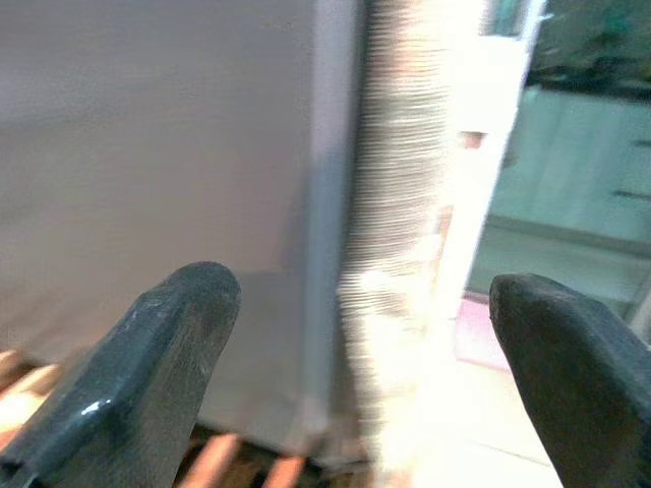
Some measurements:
Let me know the depth of the spot at [300, 105]. I need it in cm. Answer in JSON.
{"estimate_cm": 12.9}
What's the distance to the spot at [172, 315] from the camera position? I need it in cm. Answer in JSON.
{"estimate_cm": 6.8}
what is distance between the spot at [144, 126] and the spot at [300, 105]
I need it in cm. Answer in JSON.
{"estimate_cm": 6.2}
What is the depth value of the spot at [257, 444]? I need it in cm. Answer in JSON.
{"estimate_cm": 22.9}
